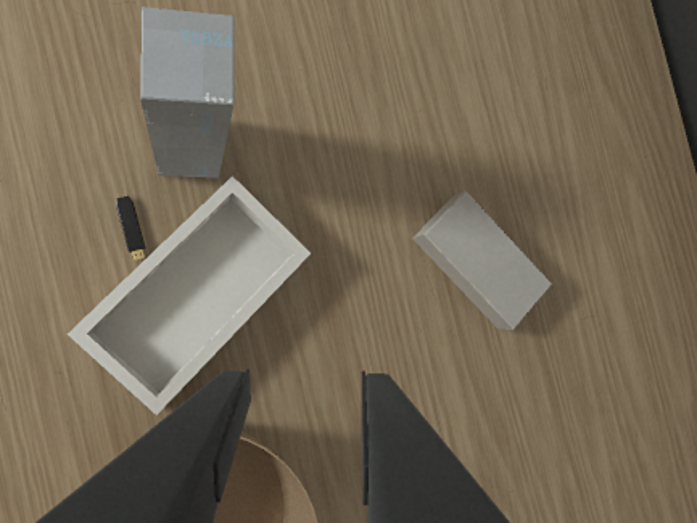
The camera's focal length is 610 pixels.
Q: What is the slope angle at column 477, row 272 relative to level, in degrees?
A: roughly 1°
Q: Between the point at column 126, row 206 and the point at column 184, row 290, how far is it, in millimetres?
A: roughly 76 mm
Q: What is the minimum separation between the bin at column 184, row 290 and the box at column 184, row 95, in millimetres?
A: roughly 10 mm
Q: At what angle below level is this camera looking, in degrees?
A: roughly 75°
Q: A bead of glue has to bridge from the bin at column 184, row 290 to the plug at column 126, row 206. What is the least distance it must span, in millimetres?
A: roughly 5 mm
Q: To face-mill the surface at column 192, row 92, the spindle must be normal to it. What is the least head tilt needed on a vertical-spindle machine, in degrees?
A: roughly 2°
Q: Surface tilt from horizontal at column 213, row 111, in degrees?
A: roughly 90°
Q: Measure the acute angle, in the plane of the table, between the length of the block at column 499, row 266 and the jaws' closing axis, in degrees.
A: roughly 44°
